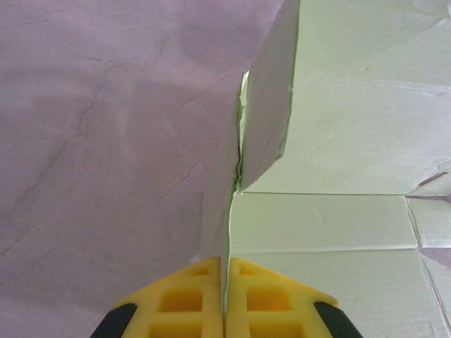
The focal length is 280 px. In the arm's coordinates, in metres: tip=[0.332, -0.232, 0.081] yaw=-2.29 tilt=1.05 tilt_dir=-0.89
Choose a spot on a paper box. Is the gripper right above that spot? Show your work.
Paper box: at (339, 134)
Where the gripper would land: (189, 299)
Gap right in the picture ≈ 0.054 m
Gap up in the picture ≈ 0.064 m
Picture right, in the arm's axes = (cos(yaw), sin(yaw)) = (cos(-2.29), sin(-2.29)) = (-0.659, -0.752)
Picture up, in the arm's axes = (-sin(yaw), cos(yaw)) = (0.752, -0.659)
Move = gap right * picture right + gap up * picture up = 0.054 * (-0.659, -0.752) + 0.064 * (0.752, -0.659) = (0.013, -0.083) m
Target = tip + move = (0.332, -0.232) + (0.013, -0.083) = (0.345, -0.315) m
Length of the move = sqrt(0.013^2 + (-0.083)^2) = 0.084 m
Lined up (within 0.02 m)? 0.084 >= 0.02, so no
